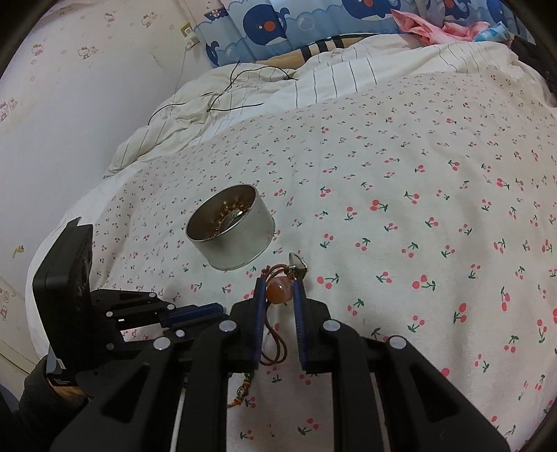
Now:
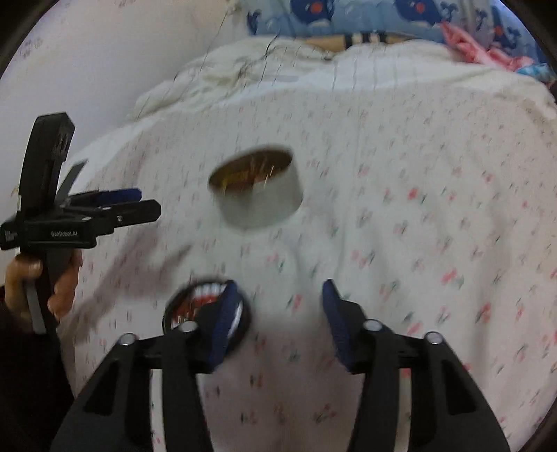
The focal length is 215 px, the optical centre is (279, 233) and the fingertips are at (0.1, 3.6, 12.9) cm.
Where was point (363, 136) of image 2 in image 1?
[325, 152]
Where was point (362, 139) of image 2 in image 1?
[324, 156]
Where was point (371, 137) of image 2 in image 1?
[333, 151]
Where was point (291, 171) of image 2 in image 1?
[259, 205]
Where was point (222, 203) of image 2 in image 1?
[203, 246]
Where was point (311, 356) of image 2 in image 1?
[291, 377]
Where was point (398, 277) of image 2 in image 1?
[366, 293]
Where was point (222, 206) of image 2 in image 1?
[204, 248]
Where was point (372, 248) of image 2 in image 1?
[338, 268]
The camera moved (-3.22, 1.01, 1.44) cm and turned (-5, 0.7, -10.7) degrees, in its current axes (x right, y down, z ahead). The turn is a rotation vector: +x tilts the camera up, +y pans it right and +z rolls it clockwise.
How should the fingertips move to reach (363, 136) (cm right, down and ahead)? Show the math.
In image 1: (325, 152)
Lens distortion: too large to triangulate
Depth ≈ 26.1 cm
Right of the camera ≈ 11.8 cm
Down from the camera ≈ -13.6 cm
From the fingertips = (right, down, depth) - fingertips = (11.8, -13.6, 26.1) - (0.1, 3.6, 12.9) = (11.7, -17.2, 13.2) cm
Between the fingers? no
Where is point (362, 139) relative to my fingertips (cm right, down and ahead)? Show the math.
In image 1: (324, 156)
Lens distortion: too large to triangulate
Depth ≈ 25.5 cm
Right of the camera ≈ 11.3 cm
Down from the camera ≈ -12.7 cm
From the fingertips = (right, down, depth) - fingertips = (11.3, -12.7, 25.5) - (0.1, 3.6, 12.9) = (11.2, -16.3, 12.6) cm
Between the fingers? no
